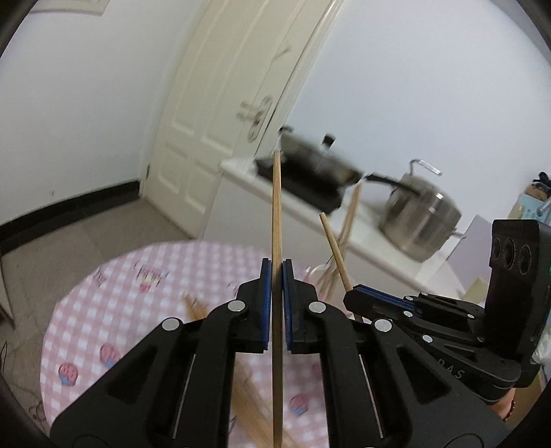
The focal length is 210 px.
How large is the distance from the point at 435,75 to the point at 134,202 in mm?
2109

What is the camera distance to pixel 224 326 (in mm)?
68

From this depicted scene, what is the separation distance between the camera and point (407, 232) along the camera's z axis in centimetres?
59.6

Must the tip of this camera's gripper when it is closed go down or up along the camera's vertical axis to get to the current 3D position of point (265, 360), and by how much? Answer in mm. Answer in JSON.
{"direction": "down", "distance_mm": 160}

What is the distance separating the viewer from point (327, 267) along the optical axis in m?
0.292

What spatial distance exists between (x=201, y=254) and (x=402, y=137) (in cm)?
92.1

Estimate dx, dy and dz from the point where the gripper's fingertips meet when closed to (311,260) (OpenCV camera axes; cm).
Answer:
(9.3, 9.4, 43.8)

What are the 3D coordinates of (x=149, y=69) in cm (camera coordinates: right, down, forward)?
(-83.7, -93.9, 97.0)

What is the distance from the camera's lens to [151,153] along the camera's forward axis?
4.452ft

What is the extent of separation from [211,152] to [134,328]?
1.114 meters

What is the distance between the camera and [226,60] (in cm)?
97.0

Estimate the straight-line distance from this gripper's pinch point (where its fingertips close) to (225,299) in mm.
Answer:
207

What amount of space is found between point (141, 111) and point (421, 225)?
66.15 inches

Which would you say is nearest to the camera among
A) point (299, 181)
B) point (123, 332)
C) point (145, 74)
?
point (123, 332)

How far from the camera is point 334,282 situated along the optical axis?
28.7 centimetres

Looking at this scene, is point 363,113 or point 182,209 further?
point 182,209

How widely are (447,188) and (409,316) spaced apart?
1.001 metres

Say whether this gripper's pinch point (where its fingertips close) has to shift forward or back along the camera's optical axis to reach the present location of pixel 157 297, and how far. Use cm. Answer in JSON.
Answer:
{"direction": "forward", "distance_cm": 11.1}

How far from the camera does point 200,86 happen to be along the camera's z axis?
3.516 ft

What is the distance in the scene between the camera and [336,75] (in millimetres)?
820

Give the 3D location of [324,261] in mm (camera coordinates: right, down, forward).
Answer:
(128, 132, 558)

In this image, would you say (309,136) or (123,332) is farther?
(309,136)

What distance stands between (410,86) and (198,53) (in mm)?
1226

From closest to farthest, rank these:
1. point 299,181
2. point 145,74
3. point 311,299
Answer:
point 311,299 < point 299,181 < point 145,74

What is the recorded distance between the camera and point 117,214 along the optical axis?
4.020 feet

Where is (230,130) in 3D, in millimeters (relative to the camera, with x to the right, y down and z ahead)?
(-255, -449, 1084)

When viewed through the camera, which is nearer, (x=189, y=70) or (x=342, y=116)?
(x=342, y=116)
